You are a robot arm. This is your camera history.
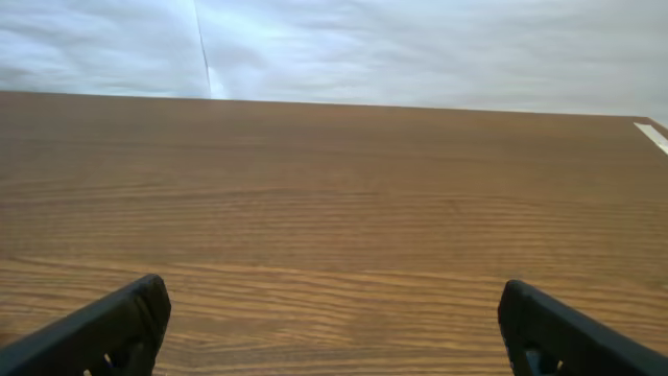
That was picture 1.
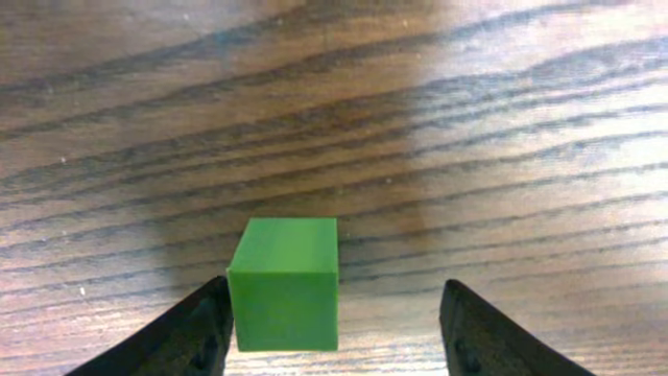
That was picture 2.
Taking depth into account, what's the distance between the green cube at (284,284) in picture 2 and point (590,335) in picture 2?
4.7 inches
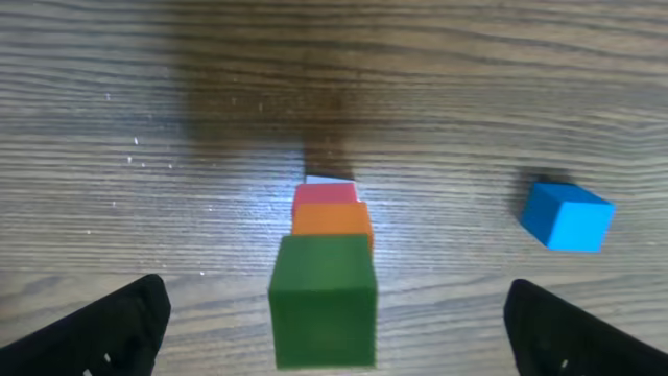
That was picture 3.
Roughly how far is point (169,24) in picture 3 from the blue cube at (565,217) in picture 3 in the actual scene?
8.1 inches
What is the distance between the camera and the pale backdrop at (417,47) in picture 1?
22.3 inches
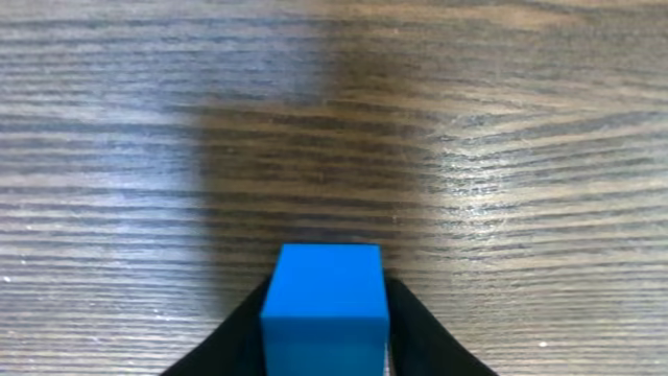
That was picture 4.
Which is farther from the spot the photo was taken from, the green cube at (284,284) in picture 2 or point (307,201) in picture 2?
Point (307,201) in picture 2
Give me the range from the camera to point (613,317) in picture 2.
4.8 inches
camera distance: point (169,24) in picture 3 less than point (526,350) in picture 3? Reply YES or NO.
NO
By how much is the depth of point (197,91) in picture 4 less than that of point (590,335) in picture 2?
1.9 inches
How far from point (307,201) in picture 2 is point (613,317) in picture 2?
4.6 inches
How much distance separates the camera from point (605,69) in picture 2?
3.5 inches
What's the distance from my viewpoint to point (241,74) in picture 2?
3.4 inches
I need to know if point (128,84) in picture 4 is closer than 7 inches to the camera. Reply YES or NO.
YES
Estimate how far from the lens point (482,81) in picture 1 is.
23.5 inches
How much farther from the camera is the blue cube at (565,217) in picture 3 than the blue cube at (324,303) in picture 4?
3.6 inches
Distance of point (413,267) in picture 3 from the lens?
7.9 inches
